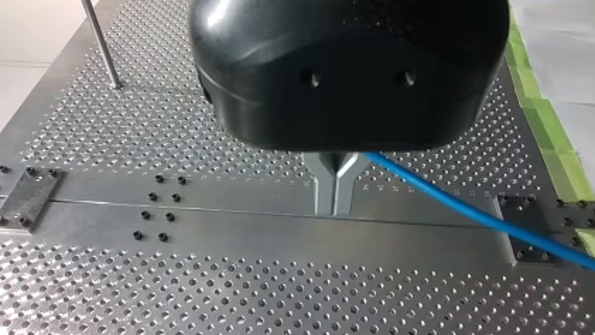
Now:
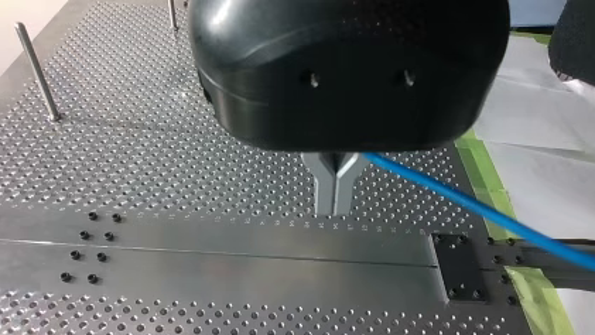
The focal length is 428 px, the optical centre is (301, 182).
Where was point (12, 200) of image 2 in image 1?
[83, 164]
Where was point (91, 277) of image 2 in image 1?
[161, 236]
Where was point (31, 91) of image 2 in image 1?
[93, 61]
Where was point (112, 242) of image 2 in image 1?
[178, 203]
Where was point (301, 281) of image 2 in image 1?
[363, 242]
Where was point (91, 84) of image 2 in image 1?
[148, 52]
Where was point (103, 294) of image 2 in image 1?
[174, 252]
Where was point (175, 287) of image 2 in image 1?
[241, 246]
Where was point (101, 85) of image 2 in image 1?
[157, 53]
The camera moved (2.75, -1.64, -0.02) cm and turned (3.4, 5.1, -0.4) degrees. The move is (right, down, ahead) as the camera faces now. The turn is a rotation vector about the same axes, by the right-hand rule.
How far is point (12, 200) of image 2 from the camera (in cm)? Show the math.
Same point in image 1: (83, 164)
Lens distortion: small
With the camera's turn undone = (83, 164) rotated by (-3.4, -5.1, 0.4) degrees = (33, 187)
Disparity in x = 33 - 12 = 21 px
Pixels from centre = 33 - 301 = -268 px
Depth = (focal length * move right - pixels from centre * move ahead) / disparity = (428 * 2.75 - (-268) * (-0.02)) / 21 = (1177 - 5.36) / 21 = 1171.64 / 21 = 55.8 cm
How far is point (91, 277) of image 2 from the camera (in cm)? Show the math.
Same point in image 1: (161, 236)
Lens distortion: small
With the camera's turn undone = (161, 236) rotated by (-3.4, -5.1, 0.4) degrees = (115, 263)
Disparity in x = 115 - 91 = 24 px
Pixels from centre = 115 - 301 = -186 px
Depth = (focal length * move right - pixels from centre * move ahead) / disparity = (428 * 2.75 - (-186) * (-0.02)) / 24 = (1177 - 3.72) / 24 = 1173.28 / 24 = 48.9 cm
